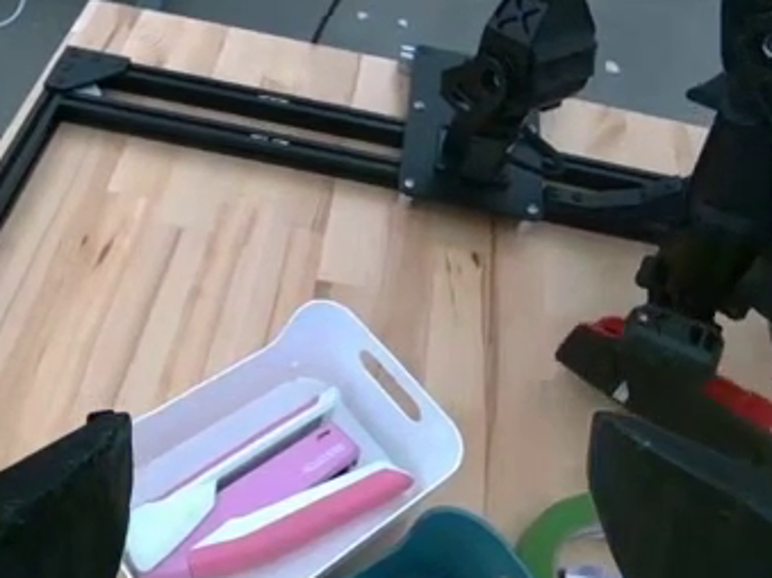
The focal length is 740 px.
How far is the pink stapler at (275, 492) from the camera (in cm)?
44.4
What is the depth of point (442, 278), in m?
0.601
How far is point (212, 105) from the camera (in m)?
0.677
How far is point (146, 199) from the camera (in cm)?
61.4
